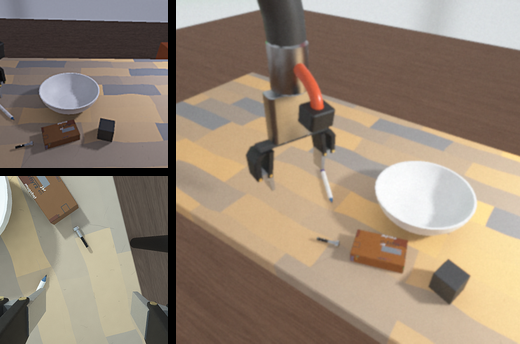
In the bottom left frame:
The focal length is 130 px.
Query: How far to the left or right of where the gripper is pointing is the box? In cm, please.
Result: left 5.7 centimeters
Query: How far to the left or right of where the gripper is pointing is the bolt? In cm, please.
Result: left 1.6 centimeters
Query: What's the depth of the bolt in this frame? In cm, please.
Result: 20.7 centimeters
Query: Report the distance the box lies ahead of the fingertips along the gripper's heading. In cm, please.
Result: 8.8 centimeters
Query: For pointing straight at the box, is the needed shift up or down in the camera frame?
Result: up
